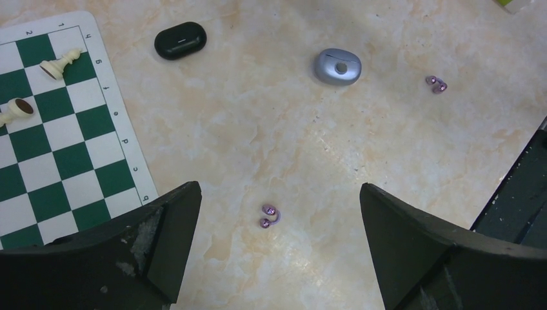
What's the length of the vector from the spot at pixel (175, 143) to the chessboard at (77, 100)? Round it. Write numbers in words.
Thirteen centimetres
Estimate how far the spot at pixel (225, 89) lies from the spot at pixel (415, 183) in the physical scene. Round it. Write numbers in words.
Twenty-nine centimetres
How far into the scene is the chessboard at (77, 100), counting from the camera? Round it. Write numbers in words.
Thirty-four centimetres
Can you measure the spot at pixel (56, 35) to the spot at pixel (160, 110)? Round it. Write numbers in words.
Sixteen centimetres
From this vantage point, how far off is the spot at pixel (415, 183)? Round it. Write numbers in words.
Thirty-nine centimetres
